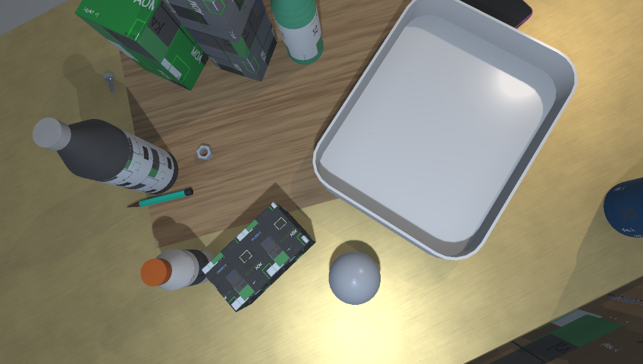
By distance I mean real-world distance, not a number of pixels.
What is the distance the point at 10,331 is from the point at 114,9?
482 mm

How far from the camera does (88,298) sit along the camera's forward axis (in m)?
0.58

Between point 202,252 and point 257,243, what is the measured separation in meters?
0.10

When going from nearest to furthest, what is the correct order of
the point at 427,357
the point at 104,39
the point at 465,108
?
the point at 427,357 → the point at 465,108 → the point at 104,39

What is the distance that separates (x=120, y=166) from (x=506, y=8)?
559 mm

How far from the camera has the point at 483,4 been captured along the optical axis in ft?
1.91

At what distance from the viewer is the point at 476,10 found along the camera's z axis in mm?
536

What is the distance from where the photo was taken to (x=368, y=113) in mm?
579

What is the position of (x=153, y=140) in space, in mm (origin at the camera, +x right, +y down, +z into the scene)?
(-253, -62, 607)

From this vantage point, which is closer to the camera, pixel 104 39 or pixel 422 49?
pixel 422 49

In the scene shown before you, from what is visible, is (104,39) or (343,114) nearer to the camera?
(343,114)

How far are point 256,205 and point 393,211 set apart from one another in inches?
7.59

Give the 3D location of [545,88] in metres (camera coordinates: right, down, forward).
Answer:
(0.311, -0.130, 0.560)

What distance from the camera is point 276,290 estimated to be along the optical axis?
1.830ft

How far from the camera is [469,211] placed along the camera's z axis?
0.55m

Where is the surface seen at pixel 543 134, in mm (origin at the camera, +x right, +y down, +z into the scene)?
(283, -60, 514)

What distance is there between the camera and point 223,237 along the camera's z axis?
0.58 metres

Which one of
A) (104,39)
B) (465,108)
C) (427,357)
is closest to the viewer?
(427,357)

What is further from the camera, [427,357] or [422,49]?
[422,49]

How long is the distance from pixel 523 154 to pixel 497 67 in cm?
12.9

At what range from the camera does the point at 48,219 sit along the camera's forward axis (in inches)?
23.85

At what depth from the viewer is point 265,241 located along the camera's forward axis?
495 millimetres

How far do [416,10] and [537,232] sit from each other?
34.9cm
